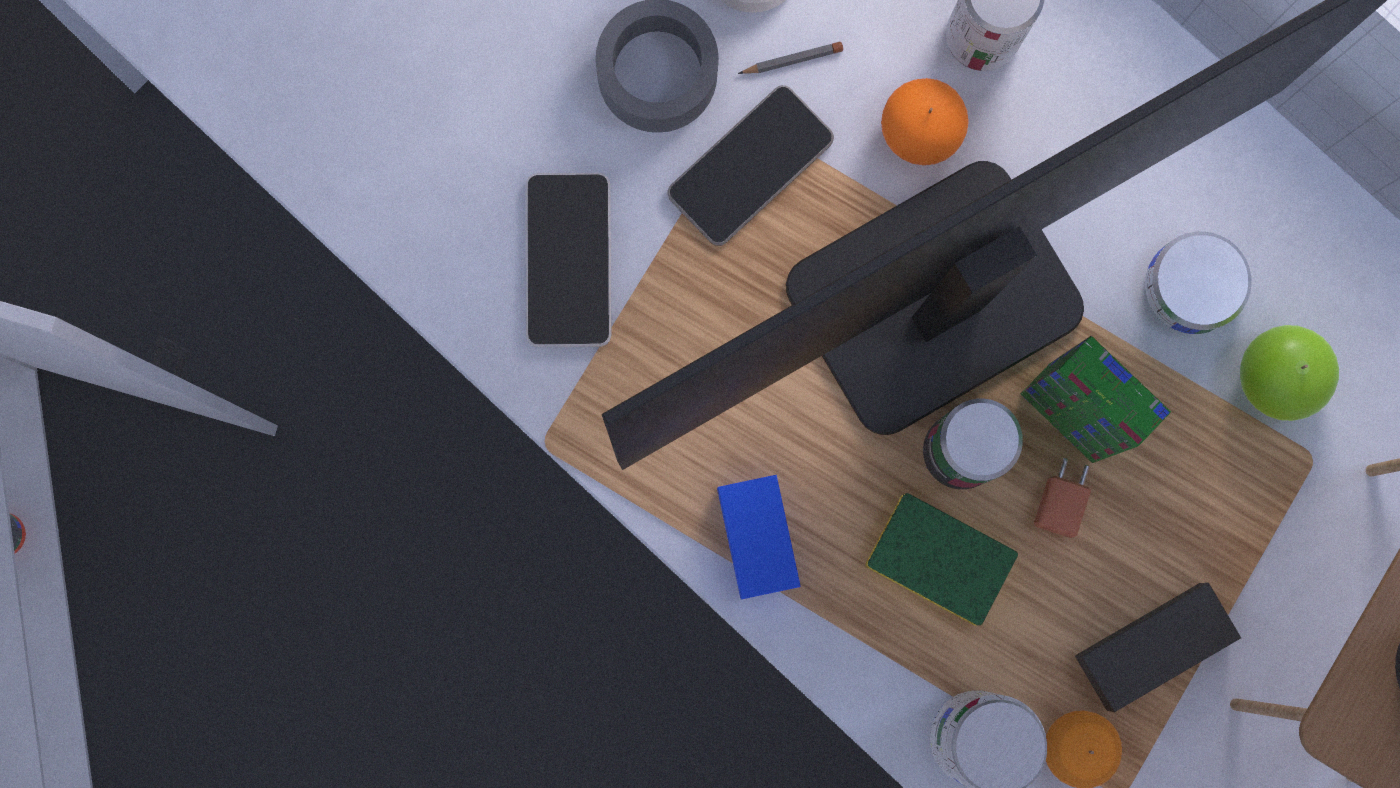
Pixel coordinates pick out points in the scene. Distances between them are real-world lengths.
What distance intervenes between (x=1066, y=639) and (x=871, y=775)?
2.980 ft

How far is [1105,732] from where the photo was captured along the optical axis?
167.2 cm

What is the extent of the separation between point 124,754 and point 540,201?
3.901 feet

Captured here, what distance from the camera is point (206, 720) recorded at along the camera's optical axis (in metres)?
2.59

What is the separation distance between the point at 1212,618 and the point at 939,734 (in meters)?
0.25

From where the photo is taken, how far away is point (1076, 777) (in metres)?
1.67

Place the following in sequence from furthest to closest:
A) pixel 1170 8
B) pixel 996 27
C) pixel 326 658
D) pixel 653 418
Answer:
pixel 326 658 → pixel 1170 8 → pixel 996 27 → pixel 653 418

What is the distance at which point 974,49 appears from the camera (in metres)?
1.73

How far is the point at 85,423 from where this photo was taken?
2627mm

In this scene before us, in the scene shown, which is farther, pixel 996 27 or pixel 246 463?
pixel 246 463

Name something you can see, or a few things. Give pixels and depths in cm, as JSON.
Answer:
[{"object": "can", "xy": [973, 444], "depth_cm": 162.7}, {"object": "box", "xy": [1095, 401], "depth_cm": 157.9}]

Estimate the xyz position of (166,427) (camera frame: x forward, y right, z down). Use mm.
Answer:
(2628, -687, 43)

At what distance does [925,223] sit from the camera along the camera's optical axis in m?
1.76

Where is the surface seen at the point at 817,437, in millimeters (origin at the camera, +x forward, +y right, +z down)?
(1748, 101, 37)

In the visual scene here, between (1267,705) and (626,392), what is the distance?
1.923 ft

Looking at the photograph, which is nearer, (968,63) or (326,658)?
(968,63)

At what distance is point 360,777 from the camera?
8.475 feet

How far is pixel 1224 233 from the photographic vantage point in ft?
5.83
